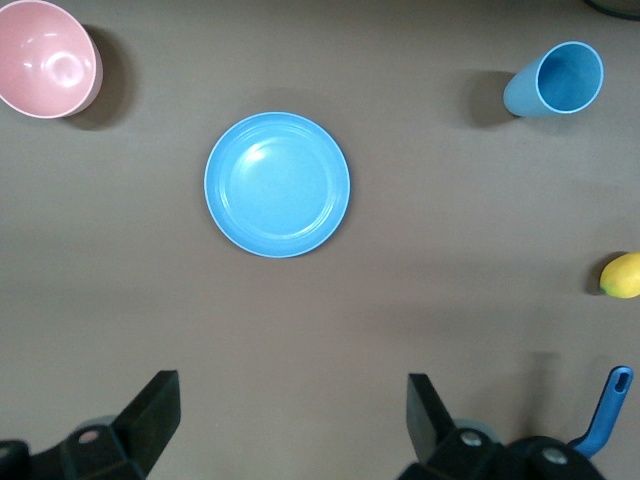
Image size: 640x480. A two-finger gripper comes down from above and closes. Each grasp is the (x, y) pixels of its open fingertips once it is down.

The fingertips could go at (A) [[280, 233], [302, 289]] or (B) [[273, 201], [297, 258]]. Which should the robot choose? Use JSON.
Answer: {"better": "B", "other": "slips"}

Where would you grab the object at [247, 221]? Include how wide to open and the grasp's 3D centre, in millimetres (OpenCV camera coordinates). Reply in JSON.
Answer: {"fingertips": [[282, 197], [302, 255]], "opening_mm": 90, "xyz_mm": [-44, -21, 560]}

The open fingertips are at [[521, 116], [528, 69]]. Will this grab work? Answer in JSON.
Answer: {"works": false, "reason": "finger_hits_object"}

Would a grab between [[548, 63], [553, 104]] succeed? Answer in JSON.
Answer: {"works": false, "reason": "too_narrow"}

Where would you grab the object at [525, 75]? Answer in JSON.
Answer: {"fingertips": [[546, 46], [565, 118]]}

